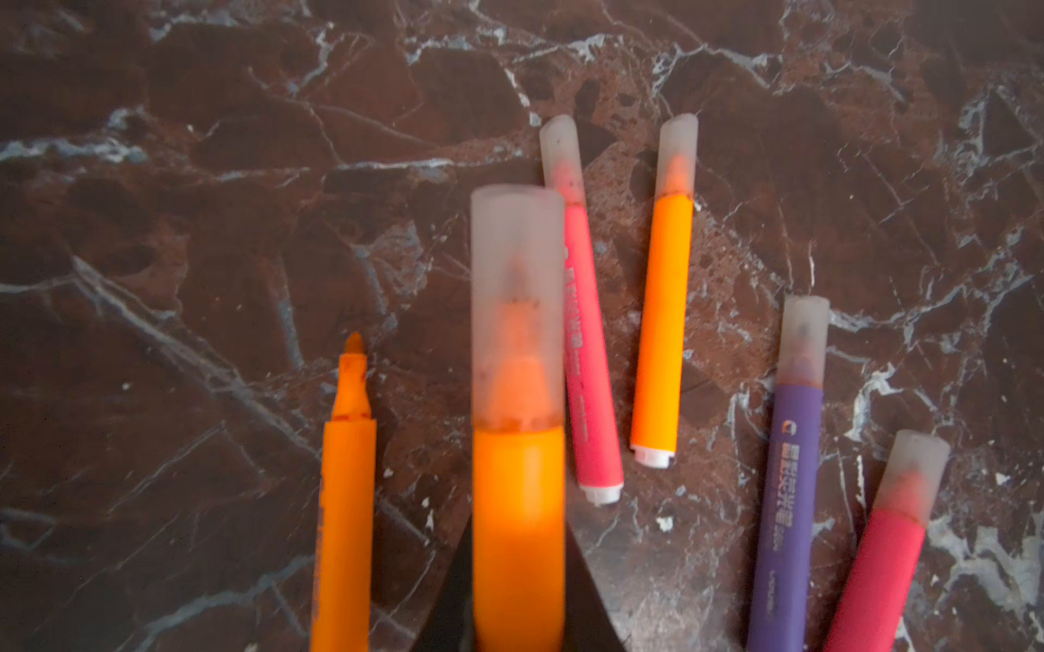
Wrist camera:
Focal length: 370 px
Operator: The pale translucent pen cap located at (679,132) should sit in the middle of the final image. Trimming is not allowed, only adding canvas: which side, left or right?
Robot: Right.
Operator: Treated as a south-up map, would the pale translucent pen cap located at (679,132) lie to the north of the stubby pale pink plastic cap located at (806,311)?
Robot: No.
